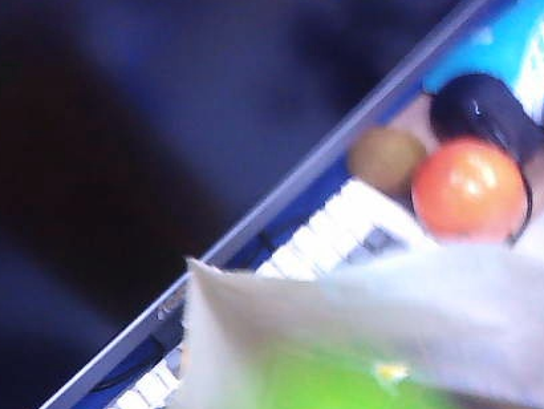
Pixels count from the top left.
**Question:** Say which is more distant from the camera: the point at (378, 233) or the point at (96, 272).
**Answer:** The point at (378, 233).

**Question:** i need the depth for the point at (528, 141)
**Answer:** Roughly 18.1 inches.

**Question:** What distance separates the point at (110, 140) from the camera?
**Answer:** Roughly 11.5 inches.

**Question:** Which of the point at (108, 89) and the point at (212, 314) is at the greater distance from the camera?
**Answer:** The point at (108, 89).

